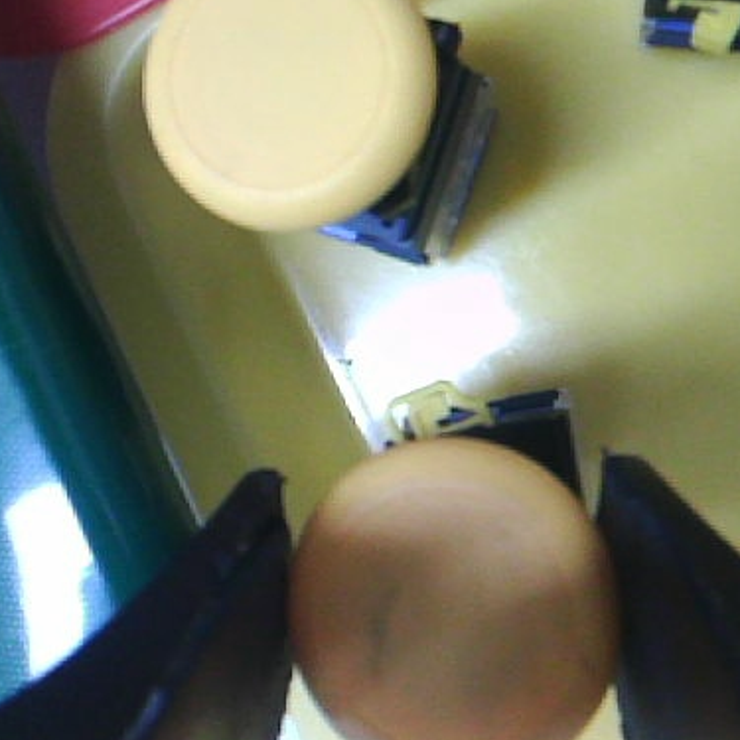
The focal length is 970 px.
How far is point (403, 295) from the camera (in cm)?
19.8
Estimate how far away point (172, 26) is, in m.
0.126
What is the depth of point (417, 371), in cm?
19.7
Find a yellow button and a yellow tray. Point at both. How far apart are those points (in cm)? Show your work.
Yellow button: at (291, 70), depth ~ 12.2 cm
Yellow tray: at (650, 184), depth ~ 19.0 cm
Difference across the image ~ 6.1 cm
Depth difference = 19.0 - 12.2 = 6.8 cm
Straight-line distance = sqrt(difference across the image**2 + depth difference**2) = sqrt(6.1**2 + 6.8**2) = 9.1 cm
